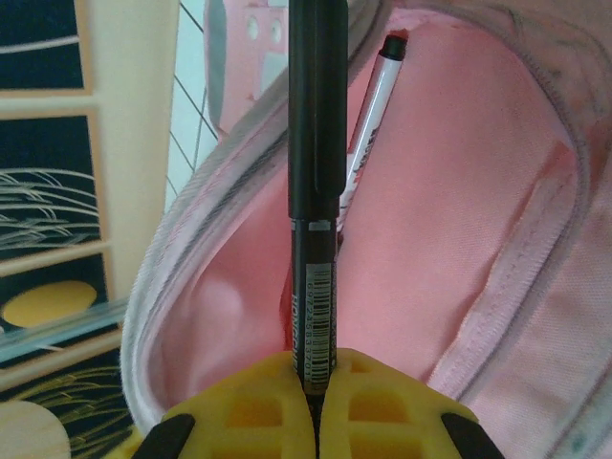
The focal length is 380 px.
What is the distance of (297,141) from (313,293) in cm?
3.0

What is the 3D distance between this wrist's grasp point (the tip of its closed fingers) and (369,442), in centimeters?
3.6

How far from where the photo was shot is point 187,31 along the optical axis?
478 millimetres

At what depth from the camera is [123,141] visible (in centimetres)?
63.2

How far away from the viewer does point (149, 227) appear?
826 millimetres

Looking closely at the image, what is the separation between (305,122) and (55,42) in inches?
22.10

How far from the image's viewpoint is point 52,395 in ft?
2.736

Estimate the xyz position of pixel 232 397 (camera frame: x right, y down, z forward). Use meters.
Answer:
(-0.013, 0.030, 0.070)

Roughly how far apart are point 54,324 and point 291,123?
1.056m

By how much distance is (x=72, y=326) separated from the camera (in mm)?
915

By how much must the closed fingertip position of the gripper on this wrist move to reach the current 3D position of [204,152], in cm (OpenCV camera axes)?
(-14.5, -14.8, 43.6)

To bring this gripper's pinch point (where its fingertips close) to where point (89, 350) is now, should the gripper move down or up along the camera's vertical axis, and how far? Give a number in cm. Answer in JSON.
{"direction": "down", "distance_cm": 25.1}

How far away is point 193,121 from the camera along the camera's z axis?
20.91 inches

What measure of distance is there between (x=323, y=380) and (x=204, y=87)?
47.7 cm

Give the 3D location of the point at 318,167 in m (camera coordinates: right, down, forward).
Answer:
(0.002, -0.012, 0.071)

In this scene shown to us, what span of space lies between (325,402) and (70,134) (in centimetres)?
65.3

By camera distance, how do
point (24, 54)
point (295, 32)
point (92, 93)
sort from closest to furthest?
point (295, 32) → point (24, 54) → point (92, 93)

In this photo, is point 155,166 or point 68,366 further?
point 68,366

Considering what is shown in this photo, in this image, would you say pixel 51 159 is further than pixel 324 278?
Yes

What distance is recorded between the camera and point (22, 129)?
533 millimetres

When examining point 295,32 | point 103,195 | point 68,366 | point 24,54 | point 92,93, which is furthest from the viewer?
point 68,366

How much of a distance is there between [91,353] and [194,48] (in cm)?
78.4

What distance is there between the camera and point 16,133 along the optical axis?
0.534m

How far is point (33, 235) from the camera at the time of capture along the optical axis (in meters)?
0.684

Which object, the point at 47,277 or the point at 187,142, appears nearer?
the point at 187,142

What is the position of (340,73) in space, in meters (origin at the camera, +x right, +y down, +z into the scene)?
(0.006, -0.029, 0.068)

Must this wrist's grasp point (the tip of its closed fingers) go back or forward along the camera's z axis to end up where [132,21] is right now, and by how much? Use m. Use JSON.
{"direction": "forward", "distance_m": 0.407}
